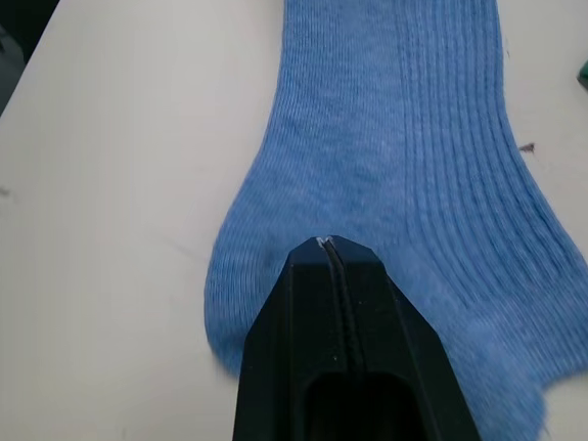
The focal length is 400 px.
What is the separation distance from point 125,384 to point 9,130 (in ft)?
0.268

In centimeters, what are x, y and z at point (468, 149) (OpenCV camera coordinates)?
(5.2, -2.1, 11.7)

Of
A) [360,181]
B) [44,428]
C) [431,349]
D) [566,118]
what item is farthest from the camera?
[566,118]

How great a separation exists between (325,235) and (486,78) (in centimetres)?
8.2

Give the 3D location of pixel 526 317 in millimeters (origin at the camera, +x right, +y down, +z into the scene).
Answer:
(56, 23, 95)

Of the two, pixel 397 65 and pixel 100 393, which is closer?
pixel 100 393

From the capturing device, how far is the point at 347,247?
91 millimetres

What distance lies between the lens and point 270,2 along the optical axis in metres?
0.145

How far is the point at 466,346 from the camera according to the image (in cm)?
8.7

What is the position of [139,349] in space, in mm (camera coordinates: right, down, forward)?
(-35, 30, 91)

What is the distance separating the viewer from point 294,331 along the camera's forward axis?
6.2 centimetres

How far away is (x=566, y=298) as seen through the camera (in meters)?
0.097

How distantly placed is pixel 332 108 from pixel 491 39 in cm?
6.9

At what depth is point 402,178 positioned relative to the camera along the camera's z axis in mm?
111

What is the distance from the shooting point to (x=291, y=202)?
0.343 ft

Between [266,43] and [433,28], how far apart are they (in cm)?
5.9

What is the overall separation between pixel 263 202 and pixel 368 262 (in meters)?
0.036

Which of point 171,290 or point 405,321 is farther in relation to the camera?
point 171,290

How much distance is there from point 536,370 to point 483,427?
2.2cm

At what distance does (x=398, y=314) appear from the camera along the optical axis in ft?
0.217

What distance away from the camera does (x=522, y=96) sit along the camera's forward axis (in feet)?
0.451

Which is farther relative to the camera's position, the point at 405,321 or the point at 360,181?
the point at 360,181

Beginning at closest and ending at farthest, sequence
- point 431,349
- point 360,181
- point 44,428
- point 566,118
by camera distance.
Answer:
point 431,349 → point 44,428 → point 360,181 → point 566,118
